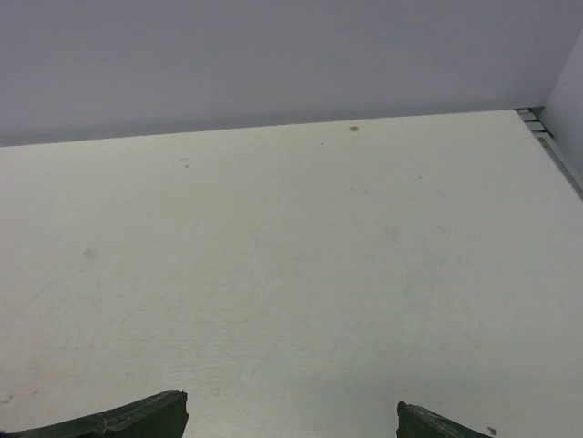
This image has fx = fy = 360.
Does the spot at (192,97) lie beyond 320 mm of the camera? yes
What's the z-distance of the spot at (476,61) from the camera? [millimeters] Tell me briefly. The spot at (476,61) has a depth from the camera of 549 mm.
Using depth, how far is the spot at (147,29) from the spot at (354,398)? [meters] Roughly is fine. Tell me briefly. The estimated distance from the spot at (354,398) to the spot at (147,29) is 0.54 m.
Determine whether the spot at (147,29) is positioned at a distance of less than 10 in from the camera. no
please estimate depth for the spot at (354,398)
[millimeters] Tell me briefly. The spot at (354,398) has a depth from the camera of 293 mm.
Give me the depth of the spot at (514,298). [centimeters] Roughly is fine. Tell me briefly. The spot at (514,298) lies at roughly 33 cm from the camera.
